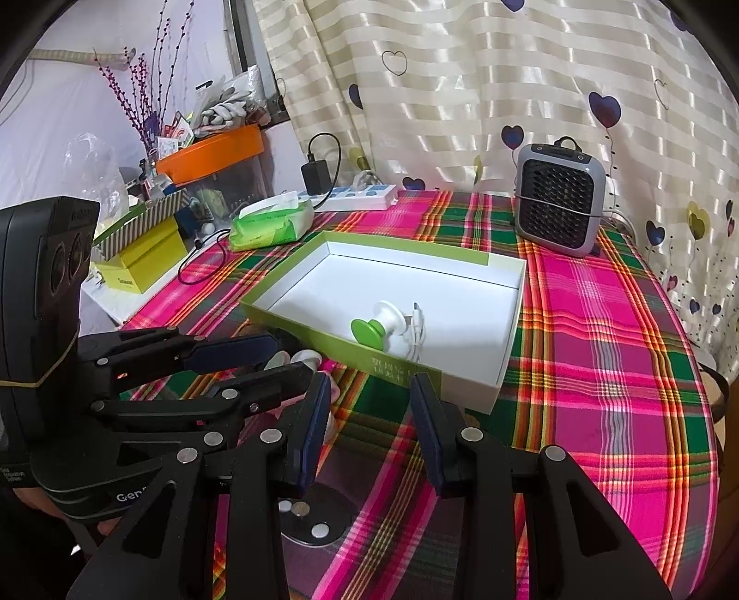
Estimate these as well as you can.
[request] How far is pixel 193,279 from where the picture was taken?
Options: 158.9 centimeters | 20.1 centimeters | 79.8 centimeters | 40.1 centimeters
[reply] 40.1 centimeters
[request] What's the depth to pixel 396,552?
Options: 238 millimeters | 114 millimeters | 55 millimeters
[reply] 114 millimeters
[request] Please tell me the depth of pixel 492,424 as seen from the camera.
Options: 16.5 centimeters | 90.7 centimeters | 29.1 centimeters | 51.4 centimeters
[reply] 16.5 centimeters
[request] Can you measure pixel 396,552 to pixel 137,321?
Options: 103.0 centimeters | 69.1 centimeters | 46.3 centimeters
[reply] 46.3 centimeters
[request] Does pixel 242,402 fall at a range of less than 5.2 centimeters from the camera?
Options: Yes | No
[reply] No
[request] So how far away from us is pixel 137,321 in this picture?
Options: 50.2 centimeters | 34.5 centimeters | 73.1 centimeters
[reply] 34.5 centimeters
